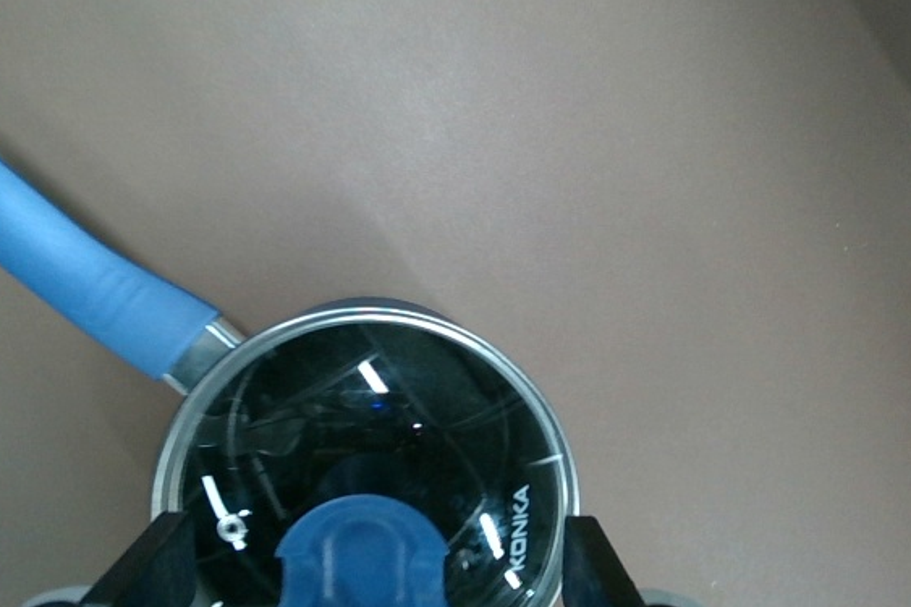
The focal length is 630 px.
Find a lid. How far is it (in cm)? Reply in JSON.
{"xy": [389, 405], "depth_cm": 28.4}
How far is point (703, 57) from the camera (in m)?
0.327
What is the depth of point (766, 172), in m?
0.335
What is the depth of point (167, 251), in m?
0.323
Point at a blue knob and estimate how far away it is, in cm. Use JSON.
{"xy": [363, 602], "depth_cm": 20.9}
